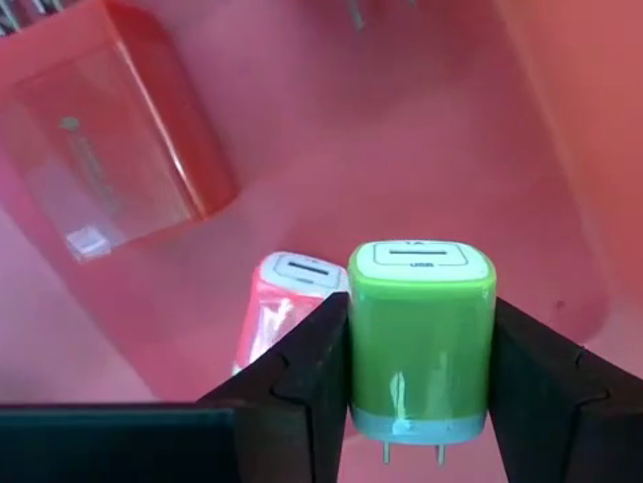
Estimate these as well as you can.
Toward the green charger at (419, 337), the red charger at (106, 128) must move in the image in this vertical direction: down.
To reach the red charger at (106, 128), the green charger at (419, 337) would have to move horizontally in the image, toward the left.
